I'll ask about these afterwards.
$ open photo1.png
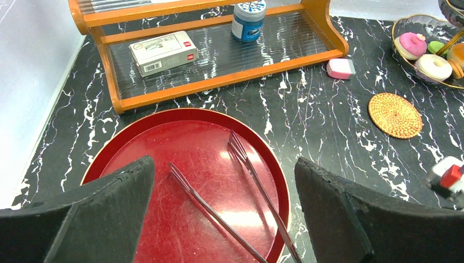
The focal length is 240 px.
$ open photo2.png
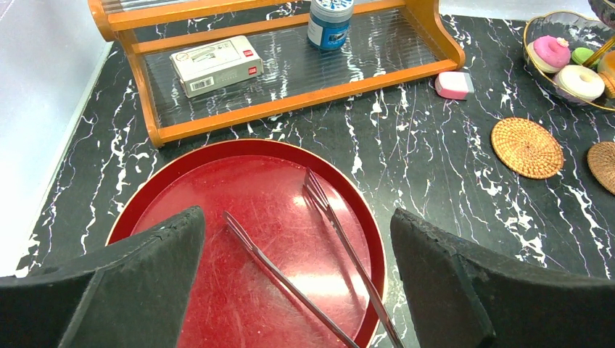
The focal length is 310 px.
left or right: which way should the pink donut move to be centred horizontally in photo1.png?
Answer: left
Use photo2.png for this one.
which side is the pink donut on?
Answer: right
